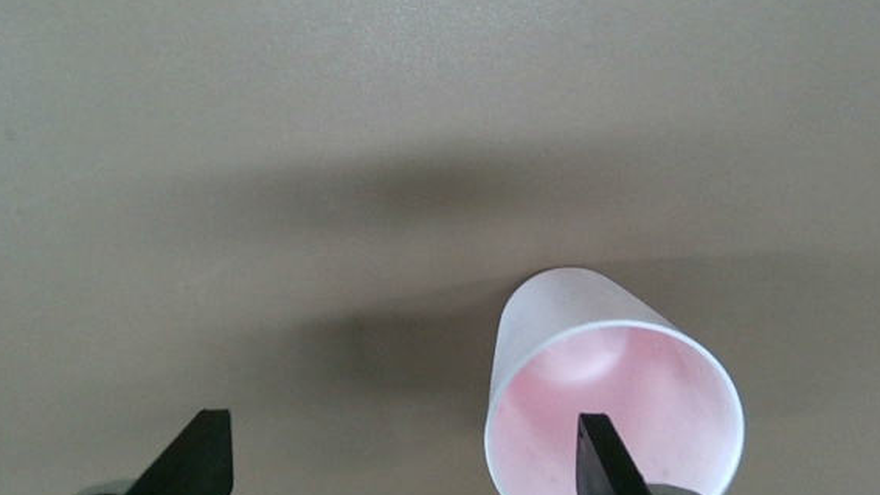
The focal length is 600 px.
> What's the depth of the pink cup in this frame? (Unit: m) Tell me briefly.
Depth: 0.255 m.
> How far left/right must the TCP travel to sit in line with the pink cup? (Unit: m) Tell me briefly.
It's 0.069 m to the right.
